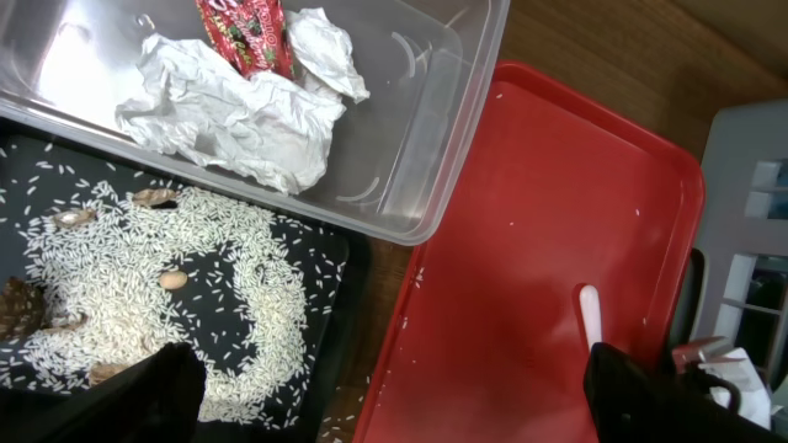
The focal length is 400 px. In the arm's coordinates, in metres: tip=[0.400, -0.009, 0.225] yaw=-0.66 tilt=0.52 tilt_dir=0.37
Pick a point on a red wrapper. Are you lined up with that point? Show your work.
Red wrapper: pixel (244, 22)
Going straight down, the gripper lands at: (309, 259)
Gap right in the image ≈ -0.049 m
Gap up in the image ≈ 0.166 m
Image right, in the arm's axes = (cos(yaw), sin(yaw)) = (cos(-0.66), sin(-0.66)) = (0.790, -0.613)
Image up, in the arm's axes = (-sin(yaw), cos(yaw)) = (0.613, 0.790)
Move = gap right × image right + gap up × image up = -0.049 × (0.790, -0.613) + 0.166 × (0.613, 0.790) = (0.063, 0.161) m
New position = tip + move = (0.400, -0.009) + (0.063, 0.161) = (0.463, 0.152) m
Length of the move = √(0.063² + 0.161²) = 0.173 m
Lined up (within 0.02 m)? 0.173 ≥ 0.02, so no
